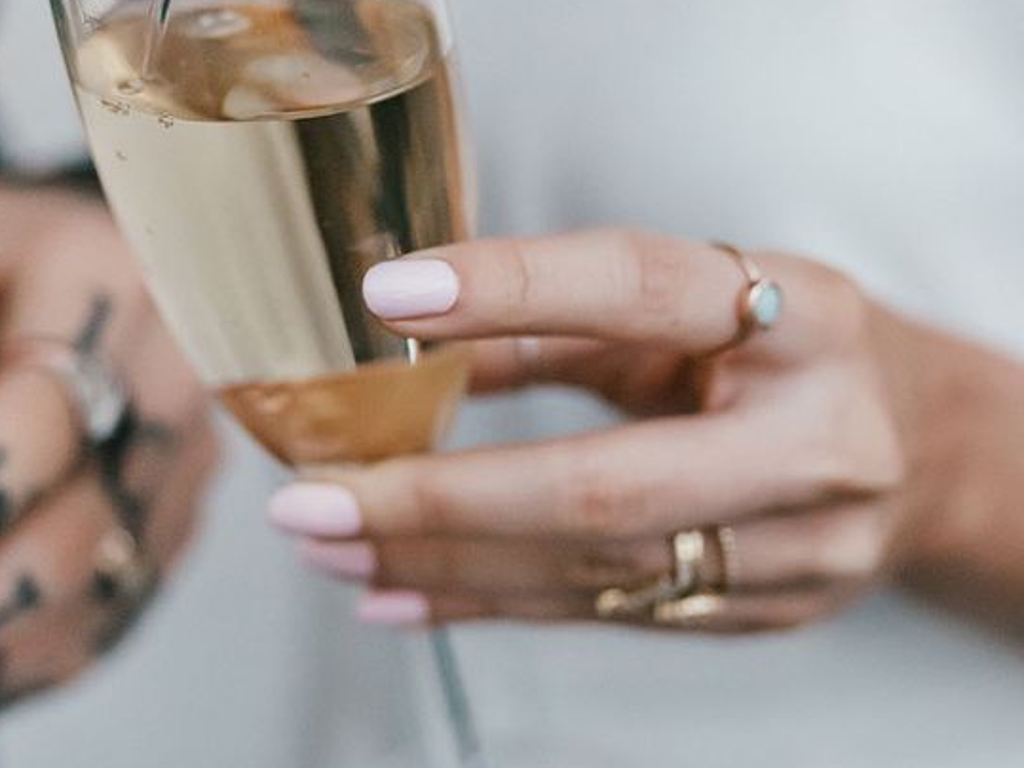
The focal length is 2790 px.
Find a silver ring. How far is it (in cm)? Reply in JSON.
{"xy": [82, 373], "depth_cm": 46.6}
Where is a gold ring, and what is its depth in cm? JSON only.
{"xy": [749, 303], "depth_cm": 38.4}
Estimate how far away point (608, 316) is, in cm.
36.9
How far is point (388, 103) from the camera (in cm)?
38.4
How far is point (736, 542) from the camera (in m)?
0.420
